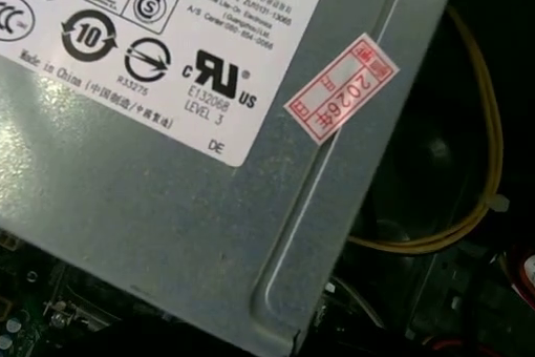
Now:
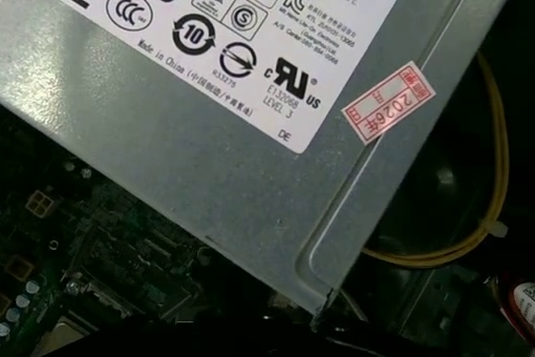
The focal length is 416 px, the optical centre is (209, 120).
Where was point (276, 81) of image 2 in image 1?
[198, 80]
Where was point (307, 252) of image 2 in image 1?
[262, 289]
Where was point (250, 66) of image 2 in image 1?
[163, 66]
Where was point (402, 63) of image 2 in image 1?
[353, 37]
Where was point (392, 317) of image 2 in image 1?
[401, 304]
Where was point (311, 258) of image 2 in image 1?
[267, 297]
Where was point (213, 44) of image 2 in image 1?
[114, 44]
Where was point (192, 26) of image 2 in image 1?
[85, 26]
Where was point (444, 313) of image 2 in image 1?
[454, 292]
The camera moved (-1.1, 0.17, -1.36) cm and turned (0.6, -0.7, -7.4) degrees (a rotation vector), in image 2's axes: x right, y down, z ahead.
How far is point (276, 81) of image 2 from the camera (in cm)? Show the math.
Match in image 1: (198, 80)
Lens distortion: small
Corrected for the turn = (198, 80) rotated by (-0.6, 0.7, 7.4) degrees = (208, 84)
Parallax in x = 208 - 276 = -68 px
Pixels from centre = 208 - 209 = -1 px
Depth = (focal length · move right - pixels from centre · move ahead) / parallax = (416 · (-1.1) - (-1) · (-1.36)) / (-68) = (-457.6 - 1.36) / (-68) = -458.96 / (-68) = 6.7 cm
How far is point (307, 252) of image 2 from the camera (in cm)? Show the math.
Match in image 1: (262, 289)
Lens distortion: small
Corrected for the turn = (262, 289) rotated by (-0.6, 0.7, 7.4) degrees = (245, 300)
Parallax in x = 245 - 307 = -62 px
Pixels from centre = 245 - 209 = 36 px
Depth = (focal length · move right - pixels from centre · move ahead) / parallax = (416 · (-1.1) - 36 · (-1.36)) / (-62) = (-457.6 - (-48.96)) / (-62) = -408.64 / (-62) = 6.6 cm
